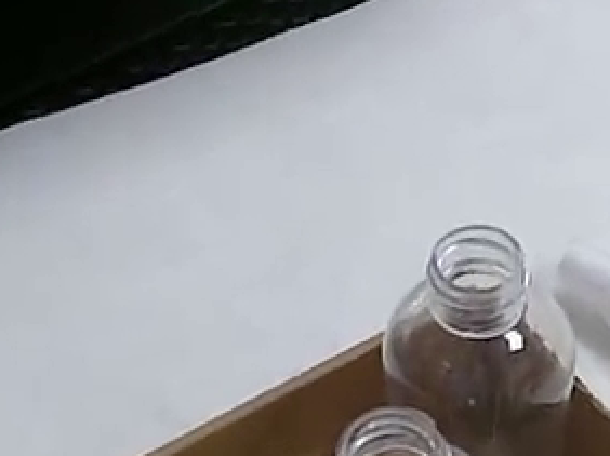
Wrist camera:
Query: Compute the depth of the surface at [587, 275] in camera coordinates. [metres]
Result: 0.340
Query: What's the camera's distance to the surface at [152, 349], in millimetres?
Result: 349
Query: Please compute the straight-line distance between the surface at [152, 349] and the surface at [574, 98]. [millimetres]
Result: 206
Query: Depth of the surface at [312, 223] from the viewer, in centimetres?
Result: 38.2
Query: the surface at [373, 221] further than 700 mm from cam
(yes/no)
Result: no
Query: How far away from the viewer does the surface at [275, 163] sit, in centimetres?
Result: 40.4
